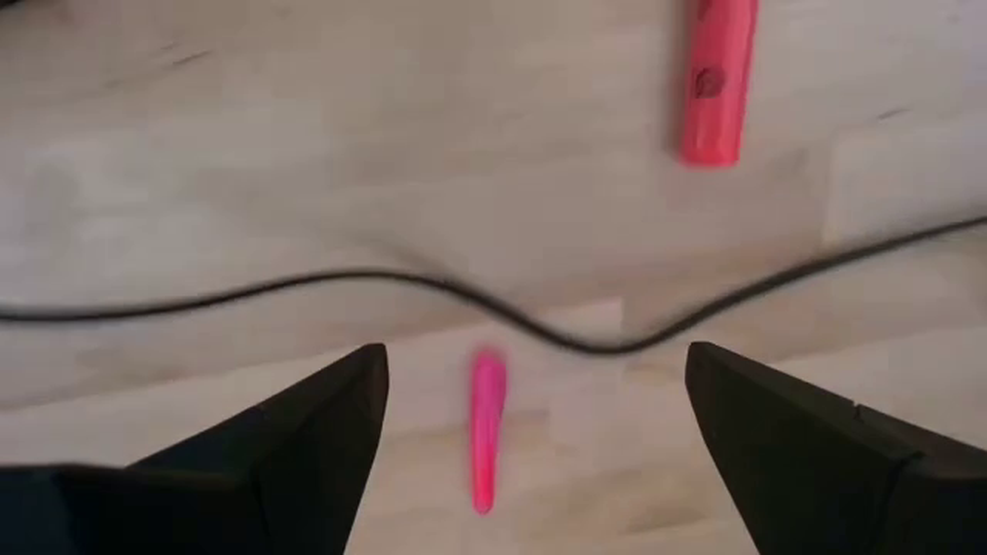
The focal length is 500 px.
(1) wrist cam says up or down from the tool axis for the red marker at <714, 105>?
Solution: up
(2) If you want to line up with the pink marker at <488, 363>, is it a left or a right move?
Solution: left
(3) left or right to line up w/ the red marker at <714, 105>?
Solution: right
